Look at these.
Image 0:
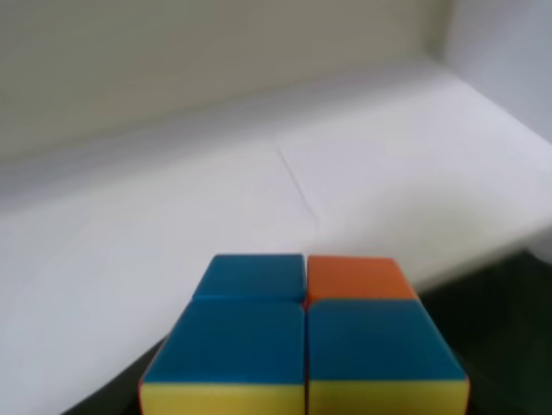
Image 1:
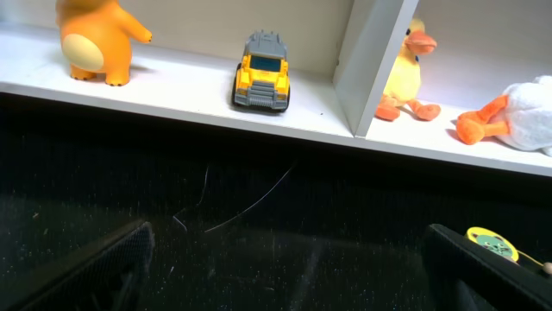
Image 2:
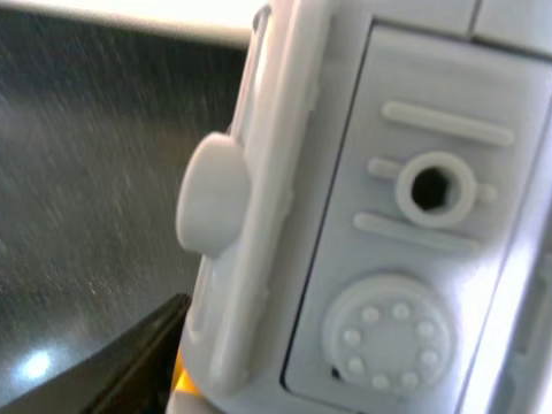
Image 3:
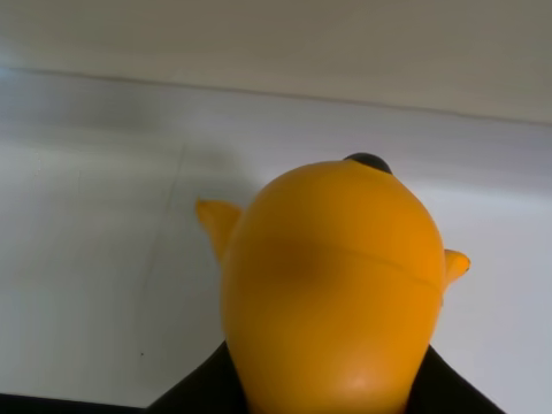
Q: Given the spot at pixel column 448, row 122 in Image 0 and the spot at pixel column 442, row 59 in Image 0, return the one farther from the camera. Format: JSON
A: {"answer": "spot at pixel column 442, row 59 in Image 0"}
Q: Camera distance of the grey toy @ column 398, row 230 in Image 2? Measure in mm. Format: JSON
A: {"answer_mm": 55}
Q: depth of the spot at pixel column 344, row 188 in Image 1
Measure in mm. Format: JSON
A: {"answer_mm": 373}
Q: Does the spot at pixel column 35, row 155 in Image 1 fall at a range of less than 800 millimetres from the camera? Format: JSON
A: {"answer": true}
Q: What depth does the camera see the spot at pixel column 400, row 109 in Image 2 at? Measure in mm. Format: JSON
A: {"answer_mm": 53}
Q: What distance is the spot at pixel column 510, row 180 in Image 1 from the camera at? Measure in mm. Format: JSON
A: {"answer_mm": 450}
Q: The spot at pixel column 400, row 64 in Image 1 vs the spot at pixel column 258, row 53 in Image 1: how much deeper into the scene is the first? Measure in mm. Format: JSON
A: {"answer_mm": 58}
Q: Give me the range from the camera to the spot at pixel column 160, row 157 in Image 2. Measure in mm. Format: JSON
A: {"answer_mm": 219}
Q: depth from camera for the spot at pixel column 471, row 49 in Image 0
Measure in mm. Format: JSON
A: {"answer_mm": 359}
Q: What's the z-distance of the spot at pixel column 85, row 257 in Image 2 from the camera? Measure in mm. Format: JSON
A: {"answer_mm": 214}
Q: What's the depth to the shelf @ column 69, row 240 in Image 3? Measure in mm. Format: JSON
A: {"answer_mm": 222}
